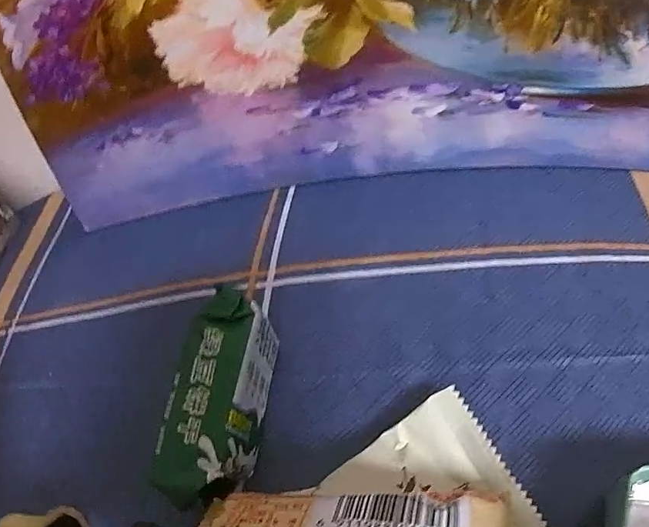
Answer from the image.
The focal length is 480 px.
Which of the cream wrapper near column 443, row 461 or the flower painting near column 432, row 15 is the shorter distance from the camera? cream wrapper
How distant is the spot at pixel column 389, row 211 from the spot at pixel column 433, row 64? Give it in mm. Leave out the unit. 79
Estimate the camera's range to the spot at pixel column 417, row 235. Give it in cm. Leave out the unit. 22
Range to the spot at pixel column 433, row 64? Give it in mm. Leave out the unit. 212
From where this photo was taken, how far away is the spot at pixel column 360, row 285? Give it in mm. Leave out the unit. 210
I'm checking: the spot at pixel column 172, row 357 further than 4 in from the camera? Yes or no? yes
